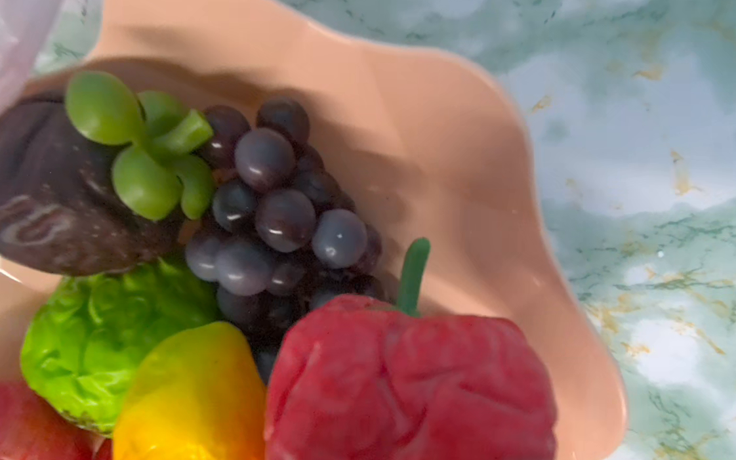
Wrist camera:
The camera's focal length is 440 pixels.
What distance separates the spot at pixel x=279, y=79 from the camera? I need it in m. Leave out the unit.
0.147

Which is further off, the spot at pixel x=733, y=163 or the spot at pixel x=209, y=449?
spot at pixel x=733, y=163

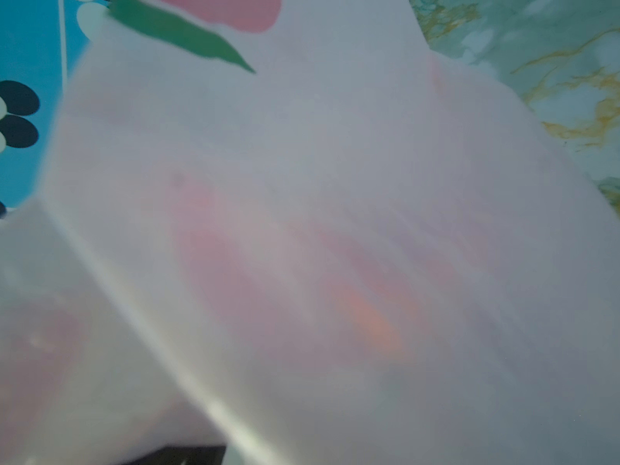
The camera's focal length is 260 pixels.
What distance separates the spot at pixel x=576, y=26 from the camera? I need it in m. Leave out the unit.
0.131

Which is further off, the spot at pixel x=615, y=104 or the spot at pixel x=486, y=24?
spot at pixel x=486, y=24

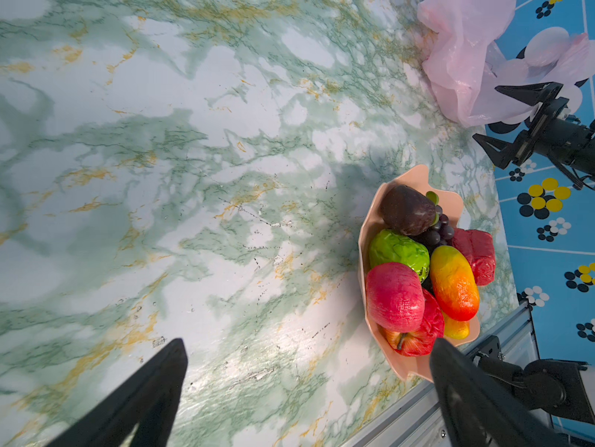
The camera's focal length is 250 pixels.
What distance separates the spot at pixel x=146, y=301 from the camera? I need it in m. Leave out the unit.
0.211

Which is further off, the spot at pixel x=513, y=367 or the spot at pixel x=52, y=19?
spot at pixel x=513, y=367

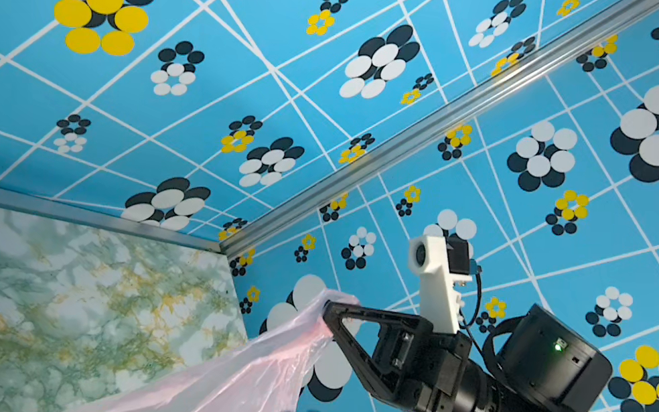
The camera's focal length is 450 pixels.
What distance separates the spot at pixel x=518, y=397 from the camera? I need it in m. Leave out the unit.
0.399

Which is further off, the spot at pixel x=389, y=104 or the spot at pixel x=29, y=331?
spot at pixel x=389, y=104

